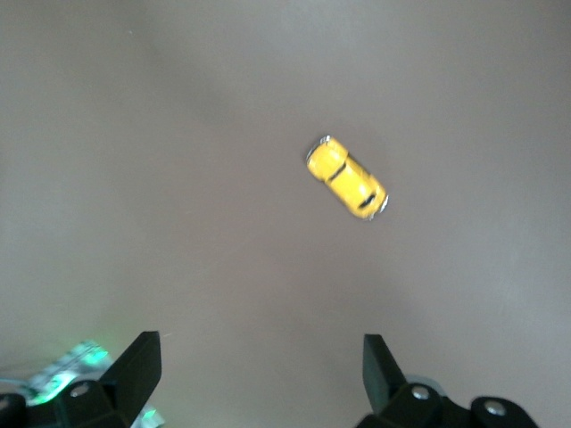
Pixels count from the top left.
1. What's the range from the camera to the surface at (x=264, y=153)?
1: 44.4 centimeters
2: 15.6 centimeters
3: 9.3 centimeters
4: 26.3 centimeters
1: 44.4 centimeters
2. Checking: how far is the surface at (x=83, y=166) from the surface at (x=409, y=197)?
1: 23.5 centimeters
2: 44.8 centimeters
2: 44.8 centimeters
3. Estimate the camera's range to the surface at (x=500, y=381).
1: 45.9 centimeters
2: 31.9 centimeters
1: 45.9 centimeters
4. What depth would a depth sensor at the camera report for the surface at (x=409, y=197)?
1: 25.4 centimeters
2: 121.0 centimeters
3: 42.7 centimeters
4: 71.9 centimeters
3: 42.7 centimeters
